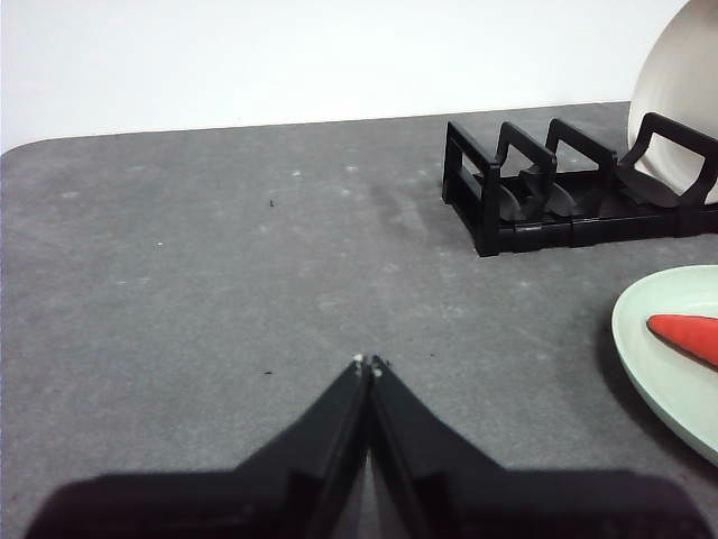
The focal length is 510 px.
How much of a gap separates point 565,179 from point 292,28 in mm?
419

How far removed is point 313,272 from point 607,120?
1.820 feet

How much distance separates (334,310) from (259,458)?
0.278 m

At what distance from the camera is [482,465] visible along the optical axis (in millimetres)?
78

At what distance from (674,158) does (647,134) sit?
0.120 ft

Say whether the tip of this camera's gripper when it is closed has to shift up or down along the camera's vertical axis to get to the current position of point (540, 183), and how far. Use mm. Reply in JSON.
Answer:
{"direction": "up", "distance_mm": 97}

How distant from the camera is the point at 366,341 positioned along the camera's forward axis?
33.1cm

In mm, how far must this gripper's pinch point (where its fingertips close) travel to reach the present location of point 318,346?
199

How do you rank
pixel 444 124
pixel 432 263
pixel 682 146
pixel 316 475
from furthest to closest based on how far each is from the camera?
pixel 444 124
pixel 682 146
pixel 432 263
pixel 316 475

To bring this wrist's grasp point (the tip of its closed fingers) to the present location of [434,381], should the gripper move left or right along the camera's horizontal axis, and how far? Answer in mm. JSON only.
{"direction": "right", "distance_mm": 40}

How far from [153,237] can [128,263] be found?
0.044 meters

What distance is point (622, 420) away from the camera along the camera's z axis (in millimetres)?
274

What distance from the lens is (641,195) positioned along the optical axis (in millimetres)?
474

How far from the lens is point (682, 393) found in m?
0.286

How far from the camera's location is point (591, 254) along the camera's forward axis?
1.376 ft

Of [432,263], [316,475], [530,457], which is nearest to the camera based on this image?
[316,475]

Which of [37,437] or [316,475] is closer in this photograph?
[316,475]

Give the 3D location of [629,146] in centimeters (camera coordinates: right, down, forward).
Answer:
(27.2, -12.8, 53.0)

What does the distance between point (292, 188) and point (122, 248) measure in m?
0.182

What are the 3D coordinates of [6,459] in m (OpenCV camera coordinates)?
(-0.185, 0.097, 0.260)

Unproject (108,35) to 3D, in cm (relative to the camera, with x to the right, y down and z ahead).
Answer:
(-33.1, -30.1, 65.5)

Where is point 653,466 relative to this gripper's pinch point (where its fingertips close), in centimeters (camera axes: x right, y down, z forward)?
(14.0, 6.9, 11.7)

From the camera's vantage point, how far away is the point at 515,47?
76.1 centimetres

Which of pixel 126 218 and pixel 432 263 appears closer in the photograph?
pixel 432 263

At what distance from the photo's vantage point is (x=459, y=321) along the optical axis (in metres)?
0.348

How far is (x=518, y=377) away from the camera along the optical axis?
0.302 metres

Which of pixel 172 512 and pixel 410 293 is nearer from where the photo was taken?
pixel 172 512
